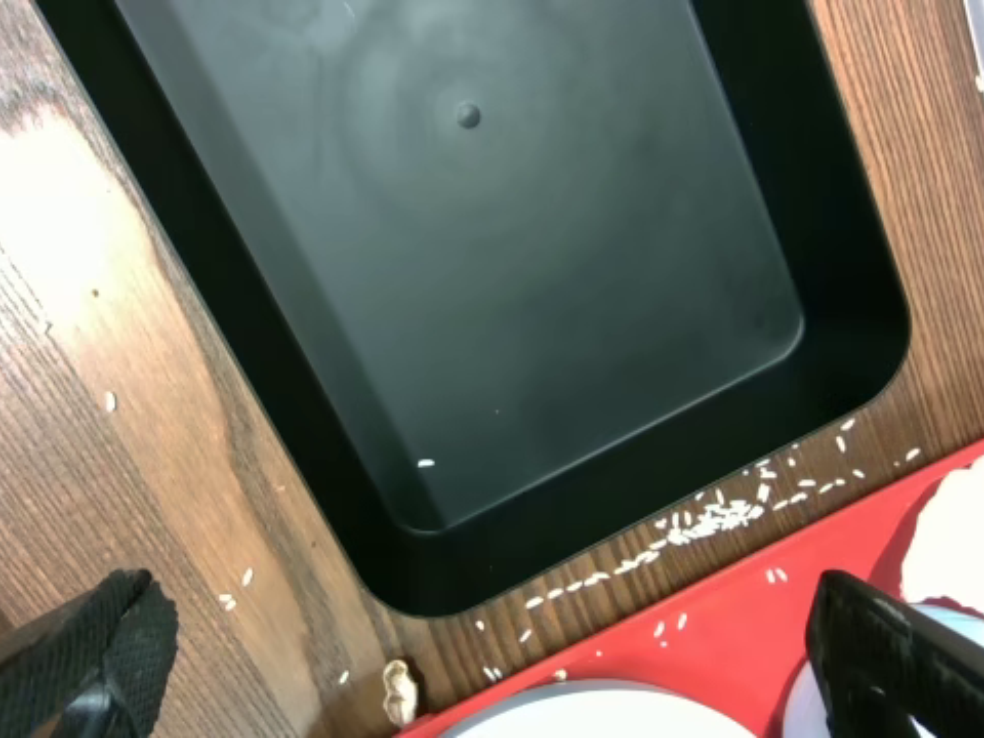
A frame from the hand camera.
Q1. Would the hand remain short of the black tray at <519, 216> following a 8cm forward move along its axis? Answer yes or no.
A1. Yes

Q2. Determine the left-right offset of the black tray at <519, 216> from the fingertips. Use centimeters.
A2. right 1

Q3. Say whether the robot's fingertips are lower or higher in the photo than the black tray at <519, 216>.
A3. Lower

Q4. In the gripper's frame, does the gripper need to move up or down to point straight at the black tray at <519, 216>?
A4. up

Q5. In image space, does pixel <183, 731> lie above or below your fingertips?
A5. Below

